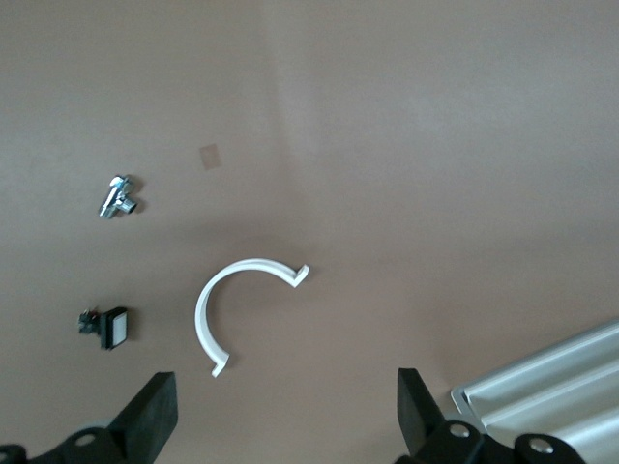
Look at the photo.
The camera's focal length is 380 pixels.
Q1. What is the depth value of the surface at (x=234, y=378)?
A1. 53.7 centimeters

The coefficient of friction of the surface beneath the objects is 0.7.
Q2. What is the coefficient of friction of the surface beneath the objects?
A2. The coefficient of friction of the surface is 0.7.

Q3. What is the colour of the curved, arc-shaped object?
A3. White

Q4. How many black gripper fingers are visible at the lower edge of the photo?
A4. Two

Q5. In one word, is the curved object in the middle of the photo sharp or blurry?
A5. Sharp

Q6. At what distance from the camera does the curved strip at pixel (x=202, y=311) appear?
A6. 51.0 centimeters

